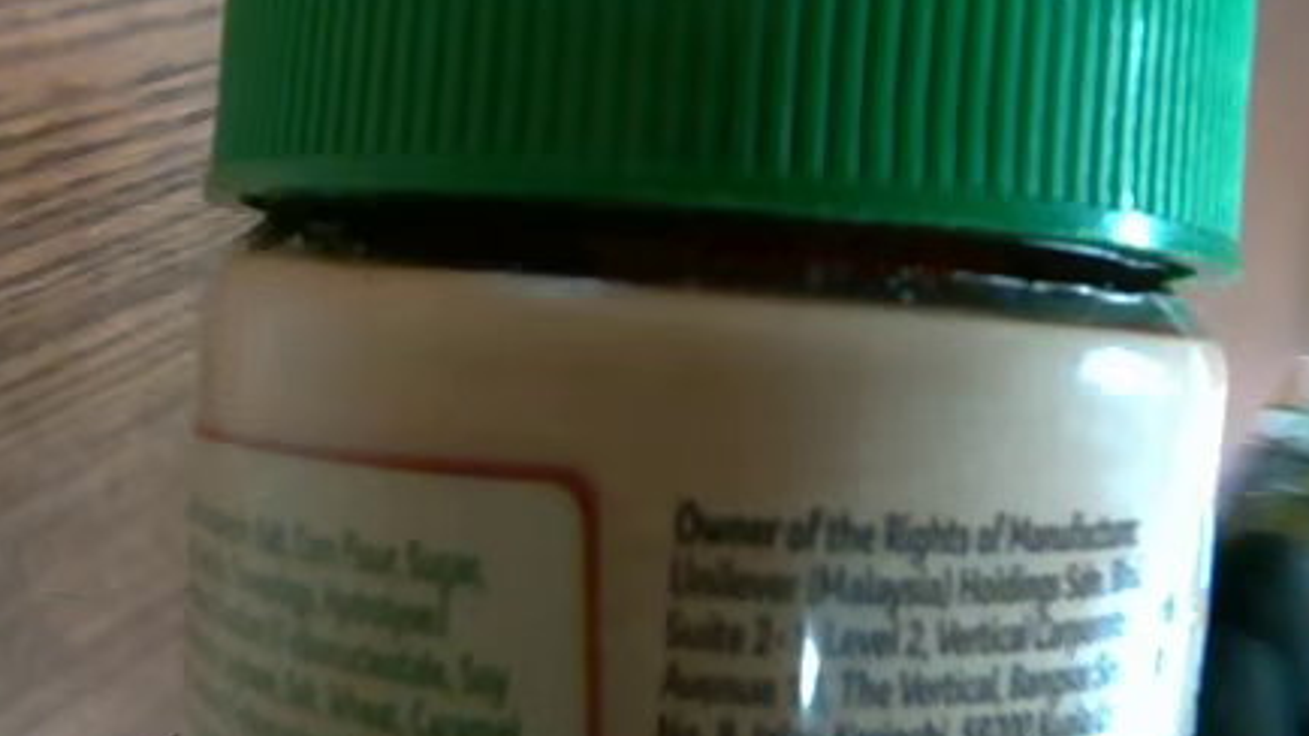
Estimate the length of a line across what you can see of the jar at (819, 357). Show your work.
Physical size ~ 6.2 cm
Edge pixels: (207, 353), (1220, 361)
Apparent size = sqrt((1220 - 207)**2 + (361 - 353)**2) = 1013 px
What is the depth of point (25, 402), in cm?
11.1
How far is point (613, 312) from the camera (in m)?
0.049
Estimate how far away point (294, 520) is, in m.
0.055
